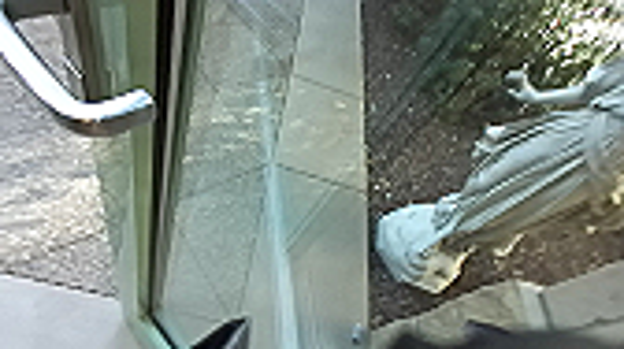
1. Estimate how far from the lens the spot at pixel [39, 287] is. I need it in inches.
About 41.9 inches.
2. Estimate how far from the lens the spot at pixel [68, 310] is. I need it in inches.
About 42.3 inches.
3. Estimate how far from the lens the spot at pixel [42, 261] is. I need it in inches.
About 43.4 inches.
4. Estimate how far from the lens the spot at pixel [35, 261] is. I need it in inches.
About 43.3 inches.
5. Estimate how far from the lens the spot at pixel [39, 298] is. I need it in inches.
About 41.3 inches.
